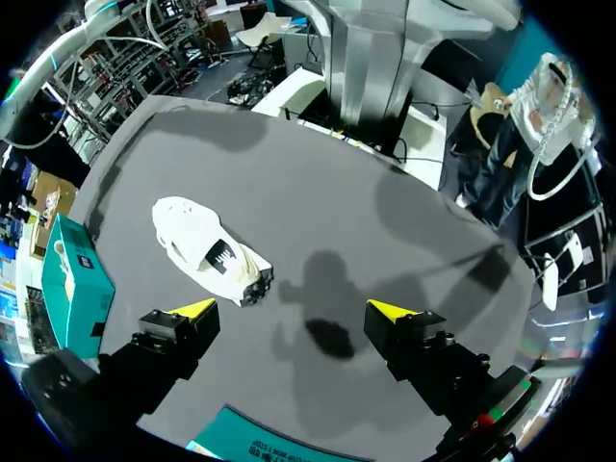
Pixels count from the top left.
1. Is pixel 391,261 nearer the camera than the shoe at 207,250 is?
No
2. Say the depth of pixel 312,370. Use m. A rough figure will do. Leave out the unit.
0.29
3. Is it the case that pixel 242,309 lies farther from the camera than pixel 141,144?
No
4. Pixel 202,288 or pixel 384,88, which one's closer?
pixel 202,288
